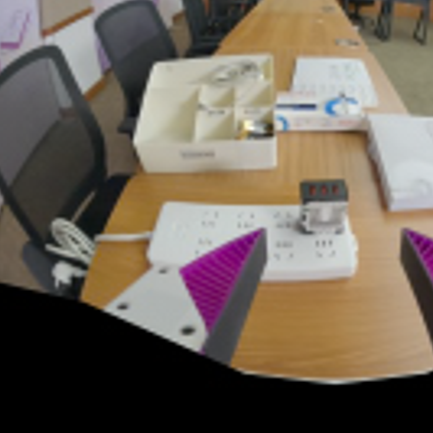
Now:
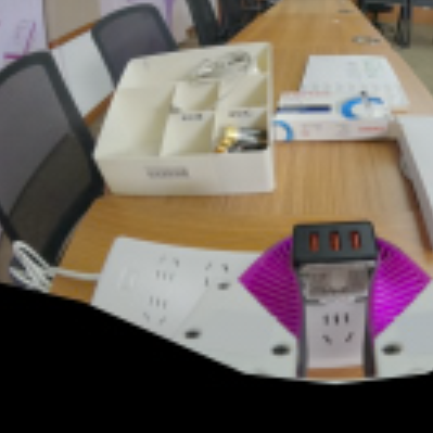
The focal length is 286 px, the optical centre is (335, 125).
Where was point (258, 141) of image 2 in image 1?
[266, 131]
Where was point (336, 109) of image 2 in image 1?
[321, 107]
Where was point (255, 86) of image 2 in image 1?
[262, 89]
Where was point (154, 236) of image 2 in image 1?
[189, 201]
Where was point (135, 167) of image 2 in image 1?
[171, 150]
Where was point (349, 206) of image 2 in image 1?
[331, 178]
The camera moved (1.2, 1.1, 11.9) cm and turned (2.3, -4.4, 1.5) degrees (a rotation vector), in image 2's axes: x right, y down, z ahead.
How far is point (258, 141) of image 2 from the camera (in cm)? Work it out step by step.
Match in image 1: (266, 131)
Lens distortion: small
Without the rotation = (266, 131) rotated by (-2.3, 4.4, -1.5) degrees = (289, 144)
Disparity in x = 289 - 258 = 31 px
Pixels from centre = 289 - 335 = -46 px
Depth = (focal length * move right - pixels from centre * move ahead) / disparity = (286 * 1.2 - (-46) * 11.9) / 31 = (343.2 - (-547.4)) / 31 = 890.6 / 31 = 28.7 cm
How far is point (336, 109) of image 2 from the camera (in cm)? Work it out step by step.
Match in image 1: (321, 107)
Lens distortion: small
Without the rotation = (321, 107) rotated by (-2.3, 4.4, -1.5) degrees = (343, 119)
Disparity in y = 119 - 109 = 10 px
Pixels from centre = 119 - 125 = -6 px
Depth = (focal length * move down - pixels from centre * move ahead) / disparity = (286 * 1.1 - (-6) * 11.9) / 10 = (314.6 - (-71.4)) / 10 = 386 / 10 = 38.6 cm
